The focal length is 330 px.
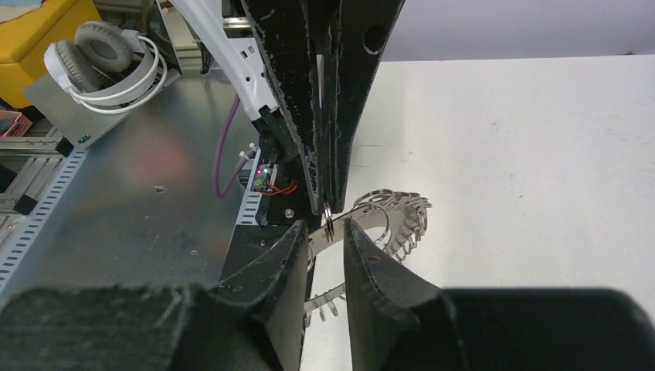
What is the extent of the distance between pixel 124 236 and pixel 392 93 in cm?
50.4

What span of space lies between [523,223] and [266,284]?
44.9cm

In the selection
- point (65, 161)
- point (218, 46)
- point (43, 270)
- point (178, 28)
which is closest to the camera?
point (218, 46)

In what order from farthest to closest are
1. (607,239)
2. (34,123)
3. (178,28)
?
(34,123) > (178,28) > (607,239)

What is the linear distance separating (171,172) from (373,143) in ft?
1.143

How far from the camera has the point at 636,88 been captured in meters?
0.527

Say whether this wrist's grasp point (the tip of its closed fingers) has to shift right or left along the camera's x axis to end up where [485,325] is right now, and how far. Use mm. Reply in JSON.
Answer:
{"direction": "right", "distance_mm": 16}

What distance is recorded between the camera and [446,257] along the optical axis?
0.427 metres

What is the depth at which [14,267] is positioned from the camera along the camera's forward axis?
0.515m

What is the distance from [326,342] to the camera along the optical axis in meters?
0.394

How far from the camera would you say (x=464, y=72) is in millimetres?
599

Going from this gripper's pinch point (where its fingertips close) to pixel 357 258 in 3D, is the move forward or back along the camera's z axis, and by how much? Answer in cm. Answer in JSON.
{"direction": "back", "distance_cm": 5.2}

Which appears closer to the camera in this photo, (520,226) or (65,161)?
(520,226)

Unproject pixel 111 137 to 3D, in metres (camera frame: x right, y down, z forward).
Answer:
(-0.421, -0.099, 0.642)

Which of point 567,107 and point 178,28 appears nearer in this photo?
point 567,107

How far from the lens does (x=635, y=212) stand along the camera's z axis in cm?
42.2

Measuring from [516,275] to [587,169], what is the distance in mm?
199

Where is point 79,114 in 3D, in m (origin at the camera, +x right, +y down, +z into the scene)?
(-0.495, -0.148, 0.656)

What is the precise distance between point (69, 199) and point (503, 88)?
772mm

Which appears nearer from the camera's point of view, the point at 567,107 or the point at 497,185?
the point at 497,185

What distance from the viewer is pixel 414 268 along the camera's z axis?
1.392 feet

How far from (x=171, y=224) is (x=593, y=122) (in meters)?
0.667

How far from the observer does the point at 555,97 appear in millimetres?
542

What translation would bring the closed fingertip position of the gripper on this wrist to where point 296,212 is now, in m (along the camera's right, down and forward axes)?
(-0.045, 0.017, 0.338)

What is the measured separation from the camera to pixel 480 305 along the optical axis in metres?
0.032

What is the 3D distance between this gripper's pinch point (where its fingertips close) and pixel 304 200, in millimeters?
346

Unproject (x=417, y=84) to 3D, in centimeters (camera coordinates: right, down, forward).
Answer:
(16.1, -18.7, 60.1)
